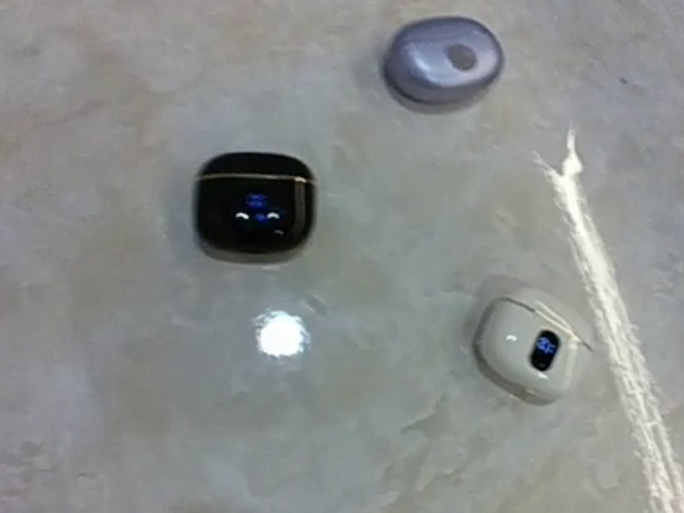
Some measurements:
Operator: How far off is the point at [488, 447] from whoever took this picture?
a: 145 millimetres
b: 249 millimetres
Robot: b: 249 millimetres
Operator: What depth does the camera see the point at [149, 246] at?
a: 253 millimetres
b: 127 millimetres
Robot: a: 253 millimetres
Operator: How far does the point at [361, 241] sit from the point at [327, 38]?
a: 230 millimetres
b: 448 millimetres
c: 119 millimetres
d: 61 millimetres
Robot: c: 119 millimetres
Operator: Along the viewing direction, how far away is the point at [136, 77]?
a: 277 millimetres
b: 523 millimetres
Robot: a: 277 millimetres
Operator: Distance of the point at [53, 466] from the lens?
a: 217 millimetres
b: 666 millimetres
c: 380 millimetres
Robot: a: 217 millimetres
